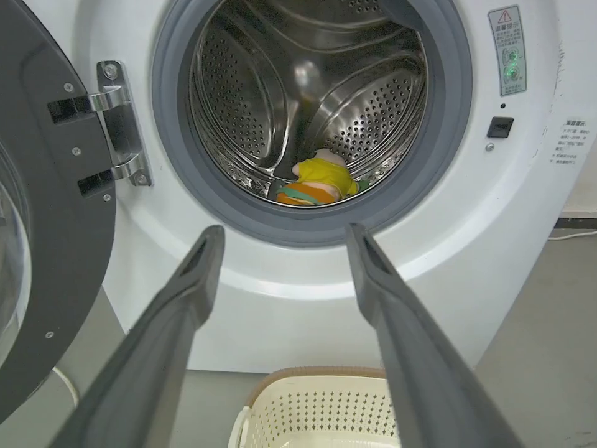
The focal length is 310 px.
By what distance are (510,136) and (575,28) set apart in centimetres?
10.8

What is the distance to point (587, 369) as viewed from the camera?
1.963 ft

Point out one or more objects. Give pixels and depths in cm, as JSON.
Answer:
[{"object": "drum", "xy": [319, 182], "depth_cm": 56.3}]

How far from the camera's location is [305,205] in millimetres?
490

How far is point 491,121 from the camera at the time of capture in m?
0.319

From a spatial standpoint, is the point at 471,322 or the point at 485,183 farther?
the point at 471,322

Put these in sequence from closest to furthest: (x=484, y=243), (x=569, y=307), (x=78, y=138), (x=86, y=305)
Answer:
(x=78, y=138)
(x=86, y=305)
(x=484, y=243)
(x=569, y=307)

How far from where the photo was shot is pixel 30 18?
0.221m

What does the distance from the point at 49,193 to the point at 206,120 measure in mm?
216

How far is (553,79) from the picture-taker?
282mm

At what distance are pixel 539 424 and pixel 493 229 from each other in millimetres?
416

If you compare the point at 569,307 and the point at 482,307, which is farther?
the point at 569,307

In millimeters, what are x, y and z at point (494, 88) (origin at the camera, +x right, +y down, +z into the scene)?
(198, -138, 301)

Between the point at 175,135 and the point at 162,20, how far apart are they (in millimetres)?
115

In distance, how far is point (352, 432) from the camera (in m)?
0.494

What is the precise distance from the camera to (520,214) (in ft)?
1.167

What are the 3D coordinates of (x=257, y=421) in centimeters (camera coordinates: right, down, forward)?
(-5.9, 27.6, 42.2)

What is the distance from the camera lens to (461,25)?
0.272 meters
